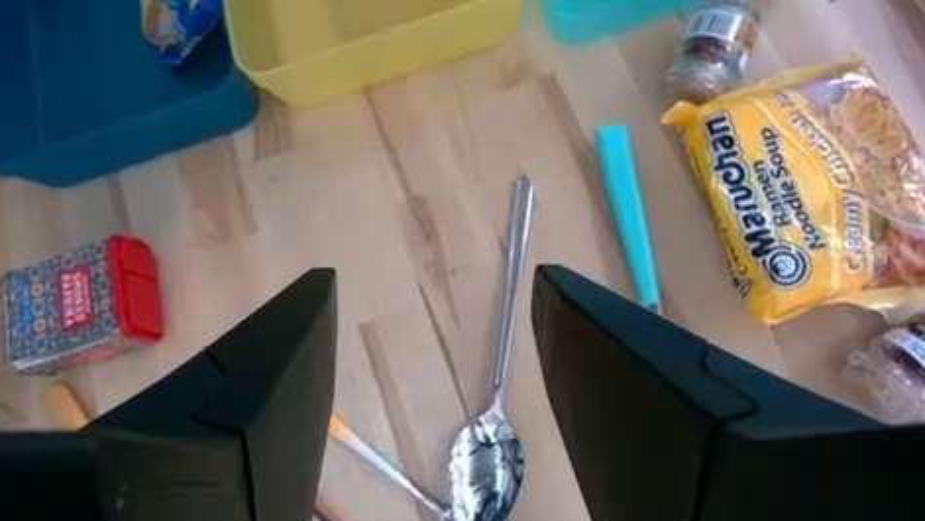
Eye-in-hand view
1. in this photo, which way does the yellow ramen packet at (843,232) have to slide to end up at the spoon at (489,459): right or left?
left
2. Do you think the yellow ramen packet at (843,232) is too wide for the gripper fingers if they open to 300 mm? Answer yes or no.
no
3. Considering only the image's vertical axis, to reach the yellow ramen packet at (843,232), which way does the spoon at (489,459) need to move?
up
